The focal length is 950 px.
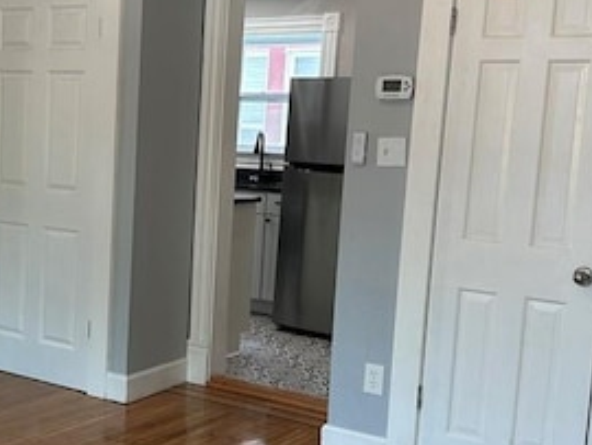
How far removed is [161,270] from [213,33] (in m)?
1.20

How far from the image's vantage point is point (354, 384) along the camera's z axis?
3869 millimetres

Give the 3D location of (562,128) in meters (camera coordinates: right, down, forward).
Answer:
(0.90, -0.32, 3.47)

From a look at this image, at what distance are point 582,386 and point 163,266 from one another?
2.04m

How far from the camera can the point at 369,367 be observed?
12.6ft

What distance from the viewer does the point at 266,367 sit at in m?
5.36

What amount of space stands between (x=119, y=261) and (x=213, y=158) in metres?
0.74

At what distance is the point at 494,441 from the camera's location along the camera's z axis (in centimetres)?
363

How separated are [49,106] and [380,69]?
5.60 ft

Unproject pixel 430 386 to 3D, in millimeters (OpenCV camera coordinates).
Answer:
(506, 632, 3725)

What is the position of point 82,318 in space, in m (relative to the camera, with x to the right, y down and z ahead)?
(-1.04, 0.47, 4.51)

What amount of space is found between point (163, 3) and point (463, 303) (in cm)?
196

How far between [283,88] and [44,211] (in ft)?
11.3

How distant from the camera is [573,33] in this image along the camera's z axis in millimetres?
3436

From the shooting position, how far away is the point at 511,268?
11.7 ft

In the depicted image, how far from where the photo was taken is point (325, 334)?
20.5ft

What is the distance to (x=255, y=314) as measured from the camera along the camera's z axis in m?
6.85

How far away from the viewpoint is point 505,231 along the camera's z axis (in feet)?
11.7
